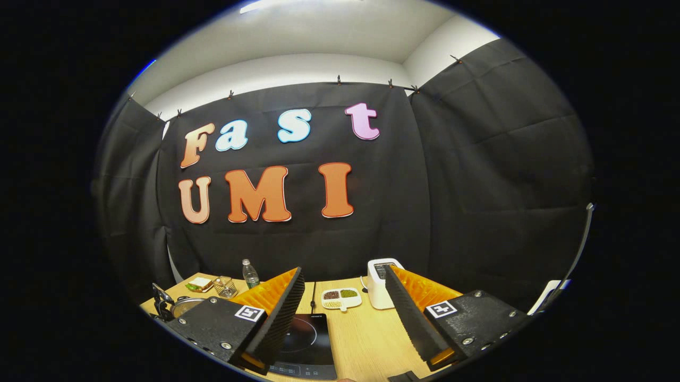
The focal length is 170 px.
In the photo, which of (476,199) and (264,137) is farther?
(264,137)

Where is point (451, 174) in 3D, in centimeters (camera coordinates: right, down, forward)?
(60.6, -12.7, 78.9)

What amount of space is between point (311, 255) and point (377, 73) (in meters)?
1.814

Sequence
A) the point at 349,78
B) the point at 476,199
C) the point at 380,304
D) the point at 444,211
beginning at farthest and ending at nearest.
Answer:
1. the point at 349,78
2. the point at 444,211
3. the point at 476,199
4. the point at 380,304

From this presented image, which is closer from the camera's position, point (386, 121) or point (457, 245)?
point (457, 245)

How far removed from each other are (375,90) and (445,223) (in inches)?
42.43

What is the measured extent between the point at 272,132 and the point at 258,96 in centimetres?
38.0

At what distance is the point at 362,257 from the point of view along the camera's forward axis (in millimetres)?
878

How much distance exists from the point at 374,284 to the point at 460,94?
1.118 metres

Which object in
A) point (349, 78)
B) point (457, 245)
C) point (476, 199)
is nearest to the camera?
point (476, 199)

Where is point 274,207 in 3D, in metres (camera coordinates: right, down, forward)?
(-0.343, 0.073, 0.828)

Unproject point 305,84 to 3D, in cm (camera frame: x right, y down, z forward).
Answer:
(-23.7, -84.0, 89.7)

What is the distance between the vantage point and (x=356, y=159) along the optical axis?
0.912 metres

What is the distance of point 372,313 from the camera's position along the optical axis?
44.0 centimetres

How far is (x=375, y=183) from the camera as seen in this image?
0.919m

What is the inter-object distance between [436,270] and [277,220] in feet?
3.266

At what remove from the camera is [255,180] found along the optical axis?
81.9cm

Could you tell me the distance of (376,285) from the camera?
0.458m

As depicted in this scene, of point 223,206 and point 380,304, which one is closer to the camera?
point 380,304

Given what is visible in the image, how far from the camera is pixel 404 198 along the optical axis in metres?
0.926

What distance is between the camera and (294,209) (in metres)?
0.848

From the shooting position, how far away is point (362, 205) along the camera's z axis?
35.31 inches

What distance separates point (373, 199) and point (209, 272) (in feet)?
3.952
